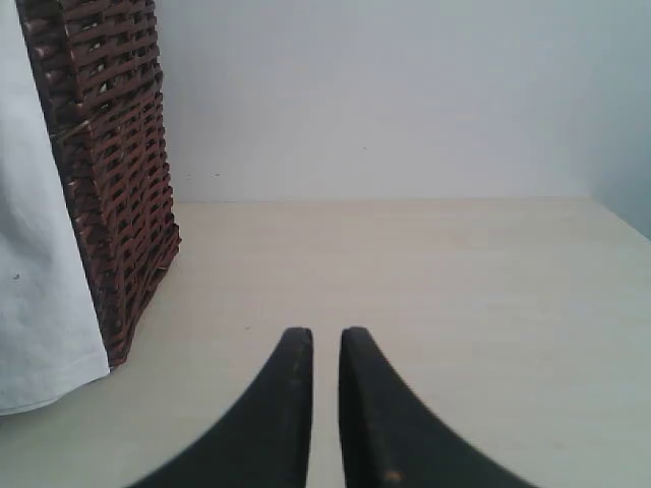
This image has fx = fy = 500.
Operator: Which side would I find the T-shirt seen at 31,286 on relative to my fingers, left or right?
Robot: The answer is left.
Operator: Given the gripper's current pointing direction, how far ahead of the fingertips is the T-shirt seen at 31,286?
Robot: Looks like 17.5 cm.
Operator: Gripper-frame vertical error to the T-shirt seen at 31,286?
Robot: Go 7.1 cm down.
